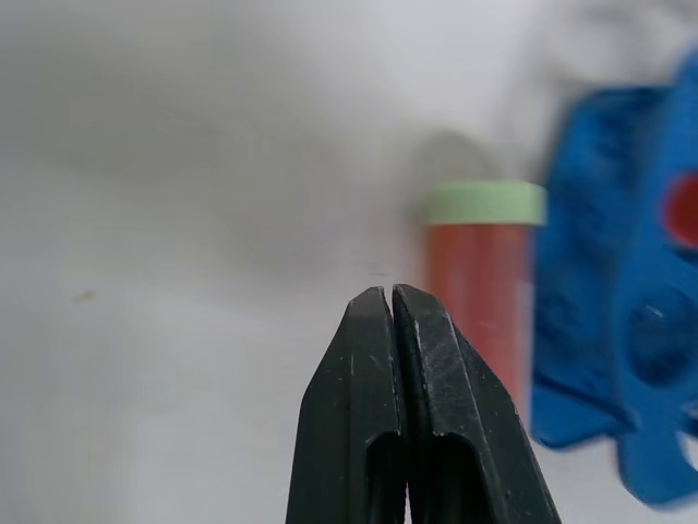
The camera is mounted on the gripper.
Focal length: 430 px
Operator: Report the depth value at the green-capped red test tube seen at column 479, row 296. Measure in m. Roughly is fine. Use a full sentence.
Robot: The z-distance from the camera to the green-capped red test tube seen at column 479, row 296 is 0.13 m.
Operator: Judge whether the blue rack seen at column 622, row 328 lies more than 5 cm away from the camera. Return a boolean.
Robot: True
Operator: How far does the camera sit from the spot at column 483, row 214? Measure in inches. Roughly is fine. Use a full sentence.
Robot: The z-distance from the camera to the spot at column 483, row 214 is 5 in.
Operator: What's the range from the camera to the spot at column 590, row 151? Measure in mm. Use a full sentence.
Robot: The spot at column 590, row 151 has a depth from the camera of 150 mm.
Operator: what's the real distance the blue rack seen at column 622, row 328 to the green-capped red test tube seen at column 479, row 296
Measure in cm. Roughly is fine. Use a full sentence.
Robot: The direct distance between the blue rack seen at column 622, row 328 and the green-capped red test tube seen at column 479, row 296 works out to 4 cm.
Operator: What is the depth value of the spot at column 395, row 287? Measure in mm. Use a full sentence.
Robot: The distance from the camera to the spot at column 395, row 287 is 92 mm.
